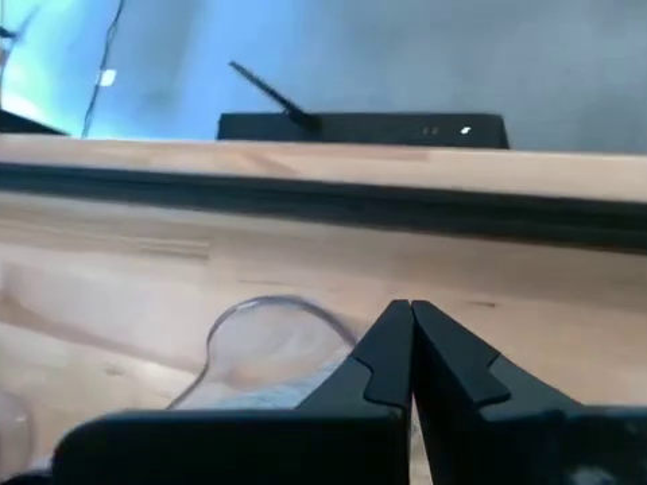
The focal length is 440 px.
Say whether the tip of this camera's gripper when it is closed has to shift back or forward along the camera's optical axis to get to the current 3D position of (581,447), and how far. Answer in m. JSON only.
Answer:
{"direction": "back", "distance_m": 0.074}

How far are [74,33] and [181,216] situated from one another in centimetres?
169.9

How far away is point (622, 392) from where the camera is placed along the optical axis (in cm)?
17.1

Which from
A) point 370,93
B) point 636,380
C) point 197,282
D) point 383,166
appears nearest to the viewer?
point 636,380

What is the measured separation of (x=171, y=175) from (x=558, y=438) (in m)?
0.271

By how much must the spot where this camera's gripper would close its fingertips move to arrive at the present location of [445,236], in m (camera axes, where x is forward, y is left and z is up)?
(0.104, -0.037, 0.022)

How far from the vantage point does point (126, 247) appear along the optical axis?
300mm

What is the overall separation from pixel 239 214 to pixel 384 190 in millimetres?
94

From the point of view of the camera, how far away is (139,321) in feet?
0.938

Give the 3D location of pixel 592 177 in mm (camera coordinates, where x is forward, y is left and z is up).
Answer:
(177, -117, 28)

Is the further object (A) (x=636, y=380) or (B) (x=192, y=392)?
(B) (x=192, y=392)

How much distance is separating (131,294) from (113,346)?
3.5cm

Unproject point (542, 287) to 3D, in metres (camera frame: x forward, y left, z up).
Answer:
(0.189, -0.100, -0.021)

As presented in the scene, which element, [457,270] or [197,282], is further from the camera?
[197,282]

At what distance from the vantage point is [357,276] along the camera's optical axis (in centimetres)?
22.8

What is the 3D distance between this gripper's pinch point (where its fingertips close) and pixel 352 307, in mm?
121

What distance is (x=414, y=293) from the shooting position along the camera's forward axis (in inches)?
8.44

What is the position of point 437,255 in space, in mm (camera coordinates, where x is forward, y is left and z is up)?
(212, -57, -6)

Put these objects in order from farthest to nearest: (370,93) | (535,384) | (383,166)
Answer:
(370,93), (383,166), (535,384)

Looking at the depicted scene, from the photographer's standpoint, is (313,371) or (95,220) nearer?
(313,371)

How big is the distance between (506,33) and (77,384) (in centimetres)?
101.4

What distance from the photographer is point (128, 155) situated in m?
0.296

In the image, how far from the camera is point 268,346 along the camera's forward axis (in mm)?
245

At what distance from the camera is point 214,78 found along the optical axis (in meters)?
1.309

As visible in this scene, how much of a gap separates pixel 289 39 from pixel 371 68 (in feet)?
0.916

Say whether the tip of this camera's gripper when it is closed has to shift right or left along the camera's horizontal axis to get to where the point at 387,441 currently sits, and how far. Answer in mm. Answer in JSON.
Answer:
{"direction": "left", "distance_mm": 18}

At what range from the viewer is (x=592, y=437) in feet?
0.106
